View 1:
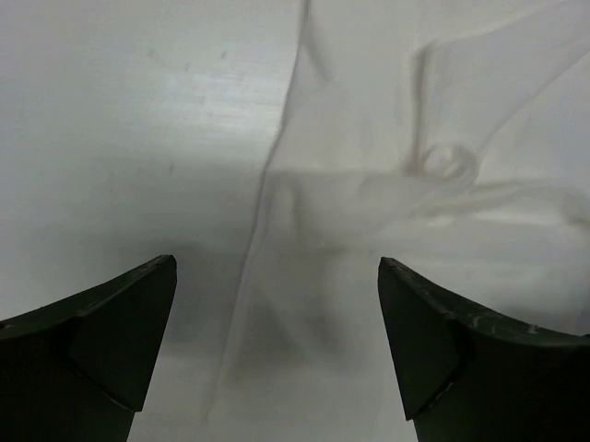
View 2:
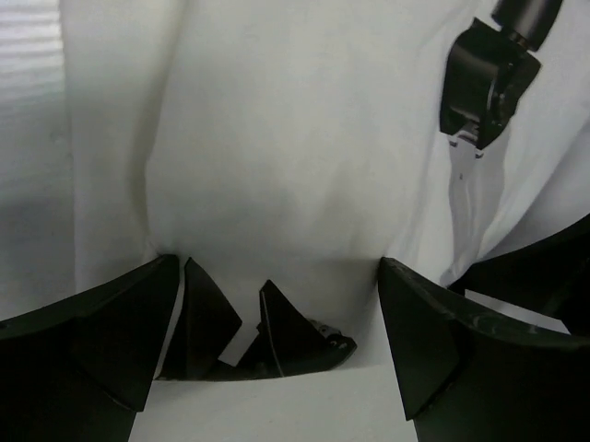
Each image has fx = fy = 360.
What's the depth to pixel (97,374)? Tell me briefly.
Depth: 9.1cm.
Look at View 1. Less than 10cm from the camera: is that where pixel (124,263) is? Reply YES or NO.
NO.
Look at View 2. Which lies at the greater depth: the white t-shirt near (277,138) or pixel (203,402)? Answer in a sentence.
Pixel (203,402), it's more distant.
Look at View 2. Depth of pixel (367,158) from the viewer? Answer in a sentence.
Its depth is about 14.5cm.
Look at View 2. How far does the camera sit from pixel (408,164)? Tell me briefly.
About 15.5cm.
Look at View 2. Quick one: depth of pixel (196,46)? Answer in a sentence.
It's roughly 11.6cm from the lens.
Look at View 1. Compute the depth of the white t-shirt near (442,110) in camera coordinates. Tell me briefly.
About 20.9cm from the camera.
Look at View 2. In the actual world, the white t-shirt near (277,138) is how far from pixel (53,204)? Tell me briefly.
~8.3cm
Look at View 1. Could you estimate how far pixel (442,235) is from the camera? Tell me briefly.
22.4cm.
